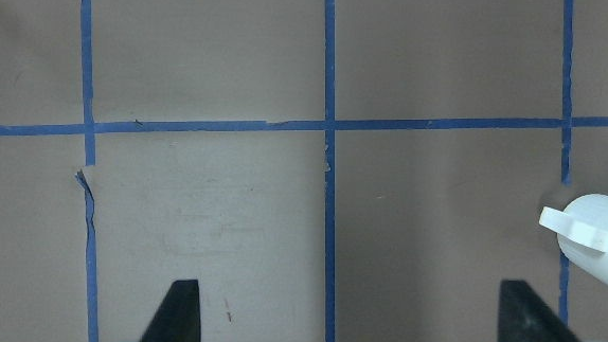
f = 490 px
The distance from the fingertips to the cup at column 607, row 240 is 13.6 in.
